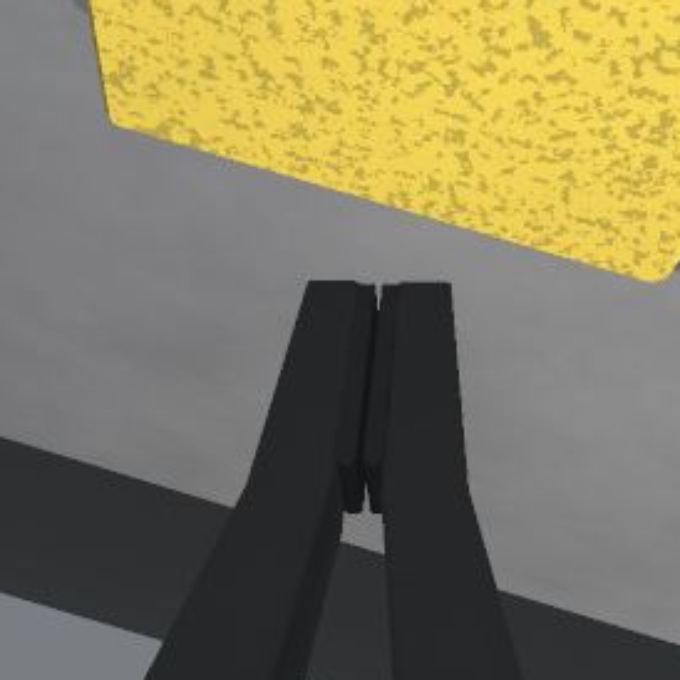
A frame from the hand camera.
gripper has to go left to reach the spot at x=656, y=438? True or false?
false
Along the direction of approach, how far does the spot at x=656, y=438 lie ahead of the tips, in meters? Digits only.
0.087
